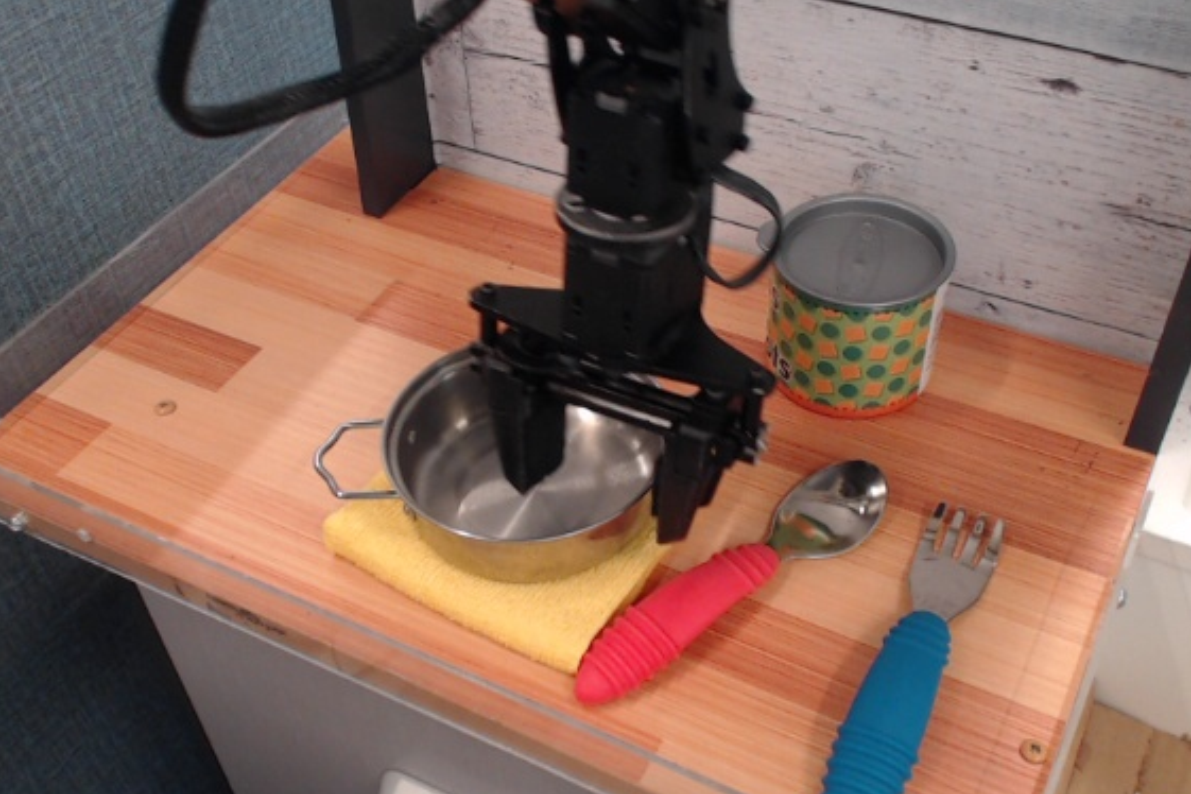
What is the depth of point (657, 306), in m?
0.378
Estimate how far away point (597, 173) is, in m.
0.353
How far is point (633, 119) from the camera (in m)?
0.339
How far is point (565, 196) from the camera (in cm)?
36.8
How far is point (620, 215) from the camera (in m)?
0.357
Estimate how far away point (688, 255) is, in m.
0.388
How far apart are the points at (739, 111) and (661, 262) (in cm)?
4.7
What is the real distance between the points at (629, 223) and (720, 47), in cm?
5.3
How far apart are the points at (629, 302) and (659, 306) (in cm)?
1.2
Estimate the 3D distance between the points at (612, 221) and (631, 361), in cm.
4.6
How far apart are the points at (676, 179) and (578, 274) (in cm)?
4.1
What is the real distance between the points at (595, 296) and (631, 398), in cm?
3.9
